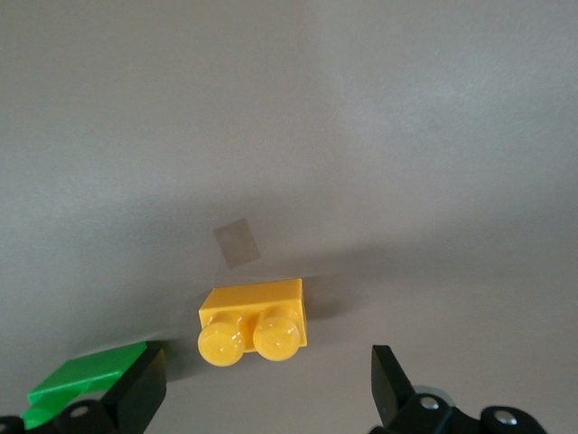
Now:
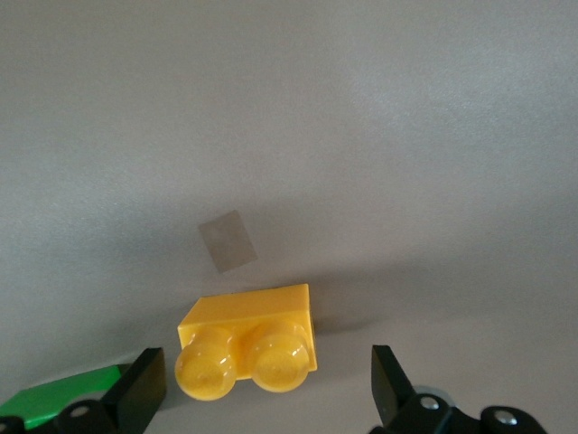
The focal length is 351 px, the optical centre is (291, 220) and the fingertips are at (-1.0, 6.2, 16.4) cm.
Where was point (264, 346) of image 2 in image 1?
[266, 326]
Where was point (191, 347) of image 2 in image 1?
[210, 326]
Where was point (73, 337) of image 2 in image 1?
[110, 318]
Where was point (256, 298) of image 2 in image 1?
[259, 290]
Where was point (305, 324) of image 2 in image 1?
[298, 310]
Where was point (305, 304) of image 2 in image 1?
[298, 294]
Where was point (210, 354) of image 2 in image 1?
[225, 331]
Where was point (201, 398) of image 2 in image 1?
[218, 364]
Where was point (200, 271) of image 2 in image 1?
[214, 267]
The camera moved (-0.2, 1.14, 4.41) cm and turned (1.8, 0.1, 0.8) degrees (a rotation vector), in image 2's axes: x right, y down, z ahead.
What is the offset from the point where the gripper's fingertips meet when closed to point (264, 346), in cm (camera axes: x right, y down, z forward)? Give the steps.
In image 1: (266, 326)
Lens distortion: small
Corrected for the turn = (266, 326) rotated by (-1.8, -0.1, -0.8) degrees = (267, 339)
Shift in y = 339 − 346 = -7 px, too small to triangulate
Depth by eye ≈ 14.7 cm
Right of the camera = (x − centre x) × depth / focal length = (264 − 291) × 14.7 / 351 = -1.1 cm
Down from the camera = (y − centre y) × depth / focal length = (346 − 220) × 14.7 / 351 = 5.3 cm
Offset = (right, down, depth) − fingertips = (-1.1, 5.3, 14.7) − (-1.0, 6.2, 16.4) = (-0.1, -0.9, -1.7) cm
Between the fingers? maybe
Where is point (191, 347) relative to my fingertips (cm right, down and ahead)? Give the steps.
In image 1: (210, 326)
Lens distortion: small
Corrected for the turn = (210, 326) rotated by (-1.8, -0.1, -0.8) degrees = (210, 339)
Shift in x = 210 − 191 = 19 px
Pixels from centre = 210 − 291 = -81 px
Depth = (focal length × move right − pixels from centre × move ahead) / shift = (351 × (-0.2) − (-81) × 4.41) / 19 = (-70.2 − (-357.21)) / 19 = 287.01 / 19 = 15.1 cm
Right of the camera = (x − centre x) × depth / focal length = (191 − 291) × 15.1 / 351 = -4.3 cm
Down from the camera = (y − centre y) × depth / focal length = (347 − 220) × 15.1 / 351 = 5.5 cm
Offset = (right, down, depth) − fingertips = (-4.3, 5.5, 15.1) − (-1.0, 6.2, 16.4) = (-3.3, -0.7, -1.3) cm
Between the fingers? maybe
